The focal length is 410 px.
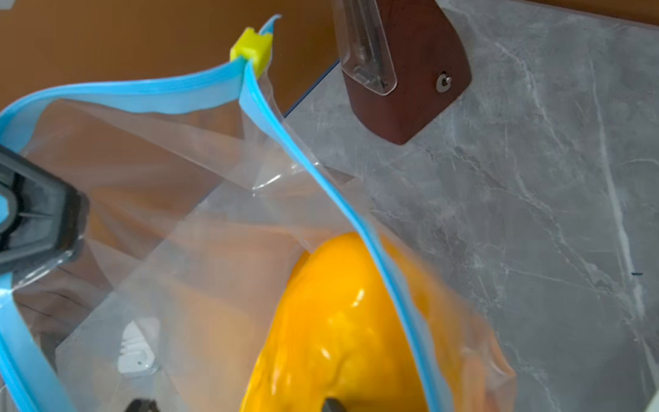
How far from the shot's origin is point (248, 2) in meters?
0.50

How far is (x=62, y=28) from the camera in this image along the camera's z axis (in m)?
0.38

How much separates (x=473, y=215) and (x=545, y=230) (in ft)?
0.17

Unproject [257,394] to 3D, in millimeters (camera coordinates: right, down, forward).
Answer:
(-20, 47, 110)

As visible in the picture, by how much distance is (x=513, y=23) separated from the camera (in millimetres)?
495

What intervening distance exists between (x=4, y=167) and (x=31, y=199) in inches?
0.45

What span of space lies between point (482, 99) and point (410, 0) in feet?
0.43

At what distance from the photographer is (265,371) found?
11.3cm

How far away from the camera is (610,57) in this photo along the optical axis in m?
0.43

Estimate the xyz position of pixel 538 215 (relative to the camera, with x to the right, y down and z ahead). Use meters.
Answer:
(0.164, 0.006, 0.385)

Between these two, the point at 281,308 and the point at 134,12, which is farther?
the point at 134,12

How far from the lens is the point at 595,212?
1.223ft

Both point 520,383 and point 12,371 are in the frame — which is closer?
point 12,371

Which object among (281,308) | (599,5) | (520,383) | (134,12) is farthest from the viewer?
(599,5)

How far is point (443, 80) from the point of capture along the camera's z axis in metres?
0.45

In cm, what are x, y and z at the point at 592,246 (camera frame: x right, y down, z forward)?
(18.9, 2.7, 36.2)

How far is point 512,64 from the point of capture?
0.47 m

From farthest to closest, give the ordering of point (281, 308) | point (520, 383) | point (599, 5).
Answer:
1. point (599, 5)
2. point (520, 383)
3. point (281, 308)

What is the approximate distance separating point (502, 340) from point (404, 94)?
0.722 ft

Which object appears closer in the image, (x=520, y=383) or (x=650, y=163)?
(x=520, y=383)

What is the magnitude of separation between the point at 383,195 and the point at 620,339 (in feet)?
0.67

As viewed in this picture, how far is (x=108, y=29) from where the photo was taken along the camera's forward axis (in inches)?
16.06

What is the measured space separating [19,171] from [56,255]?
0.069ft
